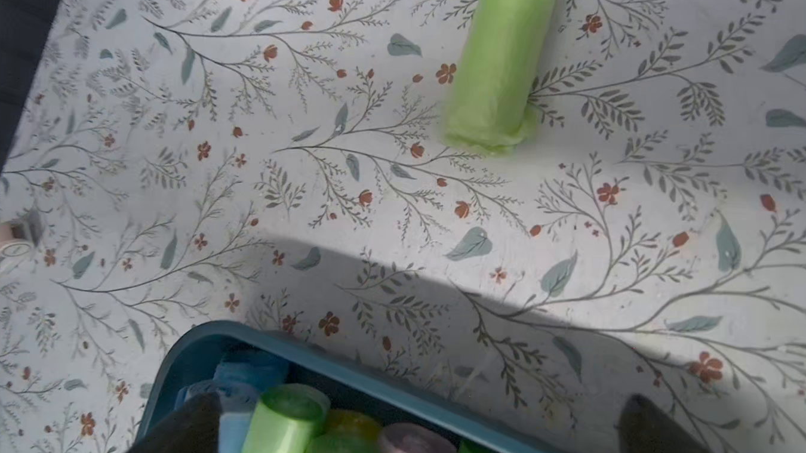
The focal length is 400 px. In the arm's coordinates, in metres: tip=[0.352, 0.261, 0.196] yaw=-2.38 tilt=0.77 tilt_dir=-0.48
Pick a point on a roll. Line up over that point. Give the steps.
Roll: pixel (506, 37)
Where the gripper would land: (509, 345)
Error right in the image ≈ 0.013 m
Error up in the image ≈ 0.177 m
Image right, in the arm's axes = (cos(yaw), sin(yaw)) = (cos(-2.38), sin(-2.38)) = (-0.724, -0.690)
Image up, in the arm's axes = (-sin(yaw), cos(yaw)) = (0.690, -0.724)
Move = error right × image right + error up × image up = 0.013 × (-0.724, -0.690) + 0.177 × (0.690, -0.724) = (0.113, -0.137) m
New position = tip + move = (0.352, 0.261) + (0.113, -0.137) = (0.465, 0.124) m
Length of the move = √(0.113² + (-0.137)²) = 0.178 m
Lined up before moving (within 0.02 m)? 0.178 ≥ 0.02, so no
